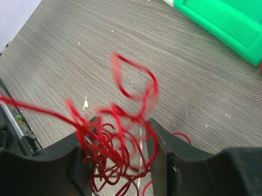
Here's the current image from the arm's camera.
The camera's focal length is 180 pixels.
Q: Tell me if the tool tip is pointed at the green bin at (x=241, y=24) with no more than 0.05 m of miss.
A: nope
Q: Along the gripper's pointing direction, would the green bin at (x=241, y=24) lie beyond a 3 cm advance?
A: yep
